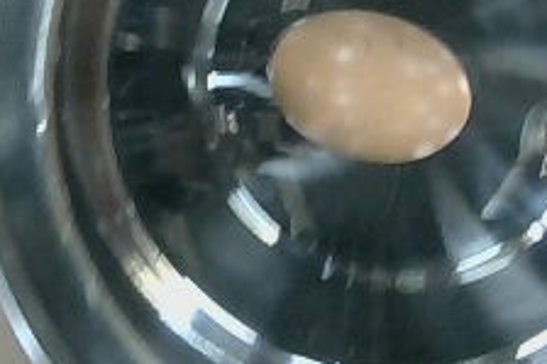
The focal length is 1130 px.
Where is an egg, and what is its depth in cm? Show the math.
Position in the image: (367, 84)
Edges: (272, 53), (467, 118)
Size in pixels = √((467 − 272)² + (118 − 53)²) = 206 px
Physical size ≈ 6.0 cm
Depth = focal length × physical size ÷ size in pixels = 1130 × 6.0 ÷ 206 = 32.9 cm
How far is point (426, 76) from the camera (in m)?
0.323
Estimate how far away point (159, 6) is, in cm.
33.2
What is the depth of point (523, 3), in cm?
35.9
